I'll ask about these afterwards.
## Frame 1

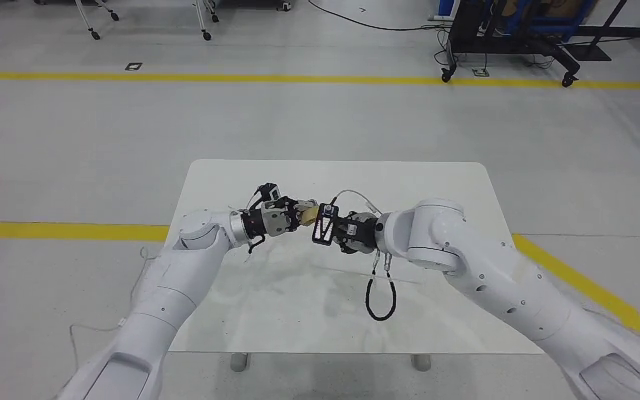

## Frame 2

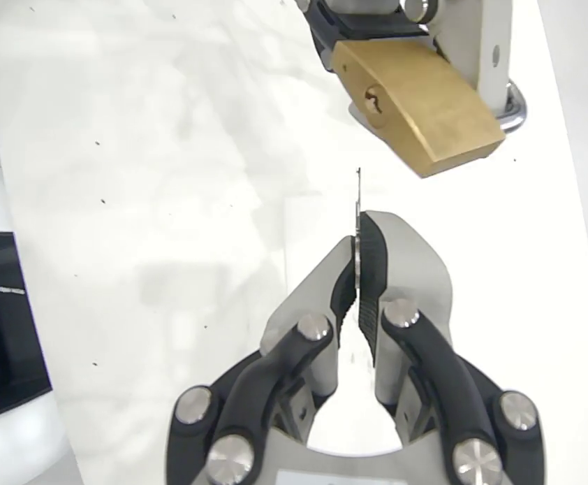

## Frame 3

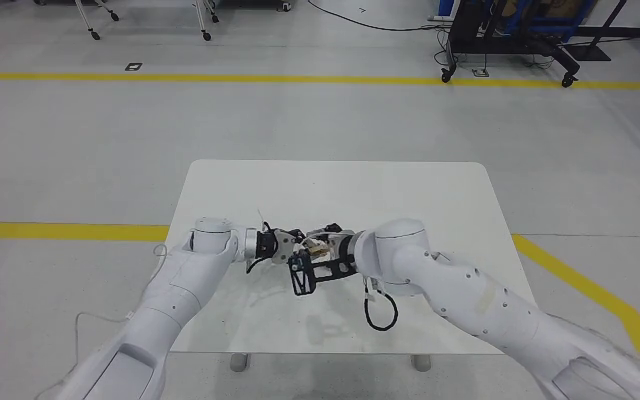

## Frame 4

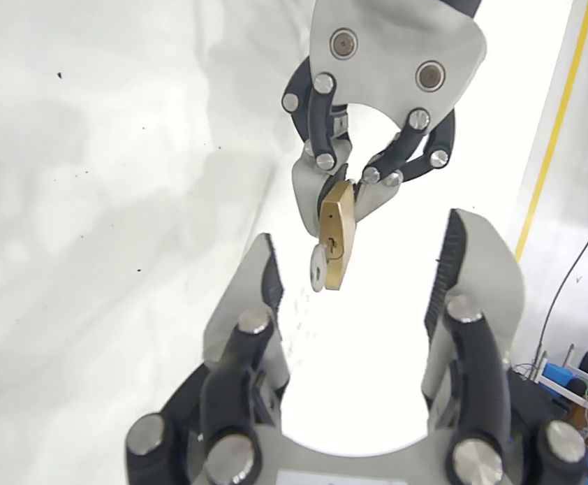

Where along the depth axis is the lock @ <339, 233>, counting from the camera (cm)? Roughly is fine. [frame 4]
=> 15 centimetres
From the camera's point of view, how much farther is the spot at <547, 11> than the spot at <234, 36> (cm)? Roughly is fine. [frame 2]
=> 101 centimetres
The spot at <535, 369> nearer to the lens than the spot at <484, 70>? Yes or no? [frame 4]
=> no
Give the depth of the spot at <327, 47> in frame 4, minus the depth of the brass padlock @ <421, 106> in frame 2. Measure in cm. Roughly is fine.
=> 5 centimetres
